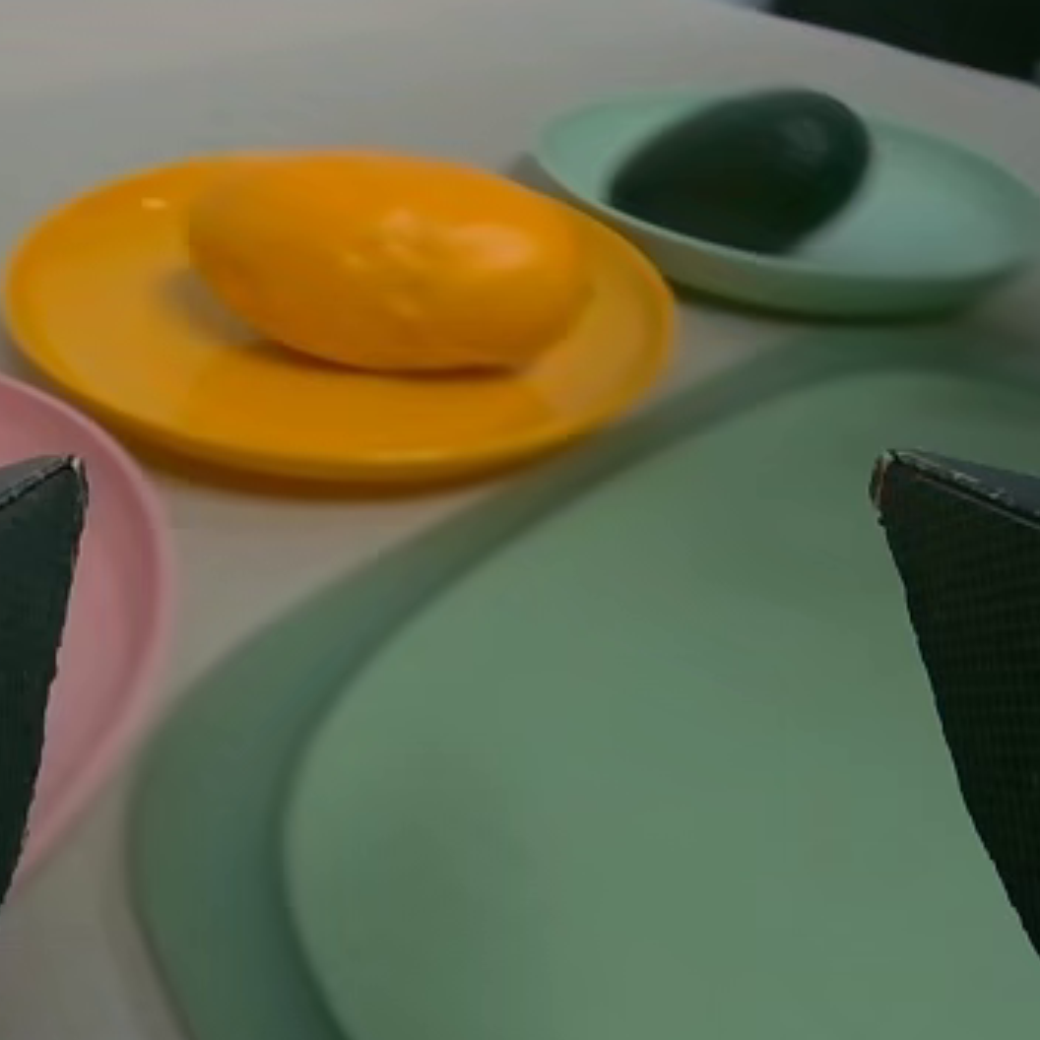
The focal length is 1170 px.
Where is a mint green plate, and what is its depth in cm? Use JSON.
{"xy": [941, 226], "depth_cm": 44.2}
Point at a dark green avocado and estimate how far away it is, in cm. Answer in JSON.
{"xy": [748, 172], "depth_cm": 40.1}
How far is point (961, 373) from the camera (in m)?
0.350
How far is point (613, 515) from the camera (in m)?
0.275
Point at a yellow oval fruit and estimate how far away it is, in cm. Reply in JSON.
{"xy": [382, 261], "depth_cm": 30.1}
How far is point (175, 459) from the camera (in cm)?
28.4
